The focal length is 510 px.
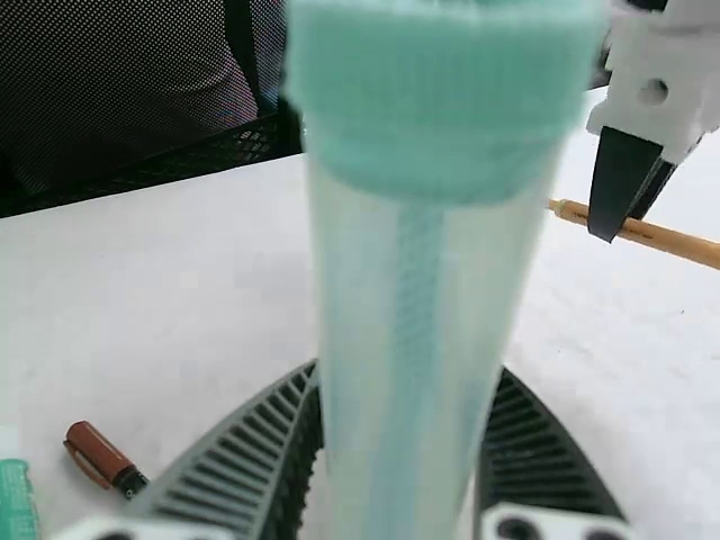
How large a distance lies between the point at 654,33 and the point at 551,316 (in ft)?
0.60

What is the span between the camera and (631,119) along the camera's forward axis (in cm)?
19.1

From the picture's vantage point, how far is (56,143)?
0.61 metres

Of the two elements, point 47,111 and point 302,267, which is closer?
point 302,267

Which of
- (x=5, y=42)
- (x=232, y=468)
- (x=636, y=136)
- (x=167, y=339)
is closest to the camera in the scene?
(x=232, y=468)

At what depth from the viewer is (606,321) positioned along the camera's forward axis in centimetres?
31.8

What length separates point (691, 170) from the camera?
0.48m

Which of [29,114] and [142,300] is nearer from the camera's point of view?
[142,300]

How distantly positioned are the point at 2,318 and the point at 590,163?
495 millimetres

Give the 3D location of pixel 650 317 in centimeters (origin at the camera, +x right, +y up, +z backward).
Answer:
(18.3, -2.9, -32.2)

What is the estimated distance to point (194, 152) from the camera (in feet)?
2.23

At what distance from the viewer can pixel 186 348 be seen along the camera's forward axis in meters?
0.29

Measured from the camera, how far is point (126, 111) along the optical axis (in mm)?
615

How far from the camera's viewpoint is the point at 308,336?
29.6cm

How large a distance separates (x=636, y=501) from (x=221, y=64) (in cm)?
62.1

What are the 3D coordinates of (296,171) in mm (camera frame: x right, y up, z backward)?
(-57, 89, -453)

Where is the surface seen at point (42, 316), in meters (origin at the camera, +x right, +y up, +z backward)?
(-0.193, -0.027, -0.310)

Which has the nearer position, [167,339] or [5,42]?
[167,339]

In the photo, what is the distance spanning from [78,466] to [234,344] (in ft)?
0.31

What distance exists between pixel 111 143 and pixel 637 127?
61.1cm

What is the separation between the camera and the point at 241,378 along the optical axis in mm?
273

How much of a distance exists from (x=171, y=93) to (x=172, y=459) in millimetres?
517

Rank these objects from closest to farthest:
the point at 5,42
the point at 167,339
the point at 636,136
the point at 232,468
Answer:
the point at 232,468, the point at 636,136, the point at 167,339, the point at 5,42
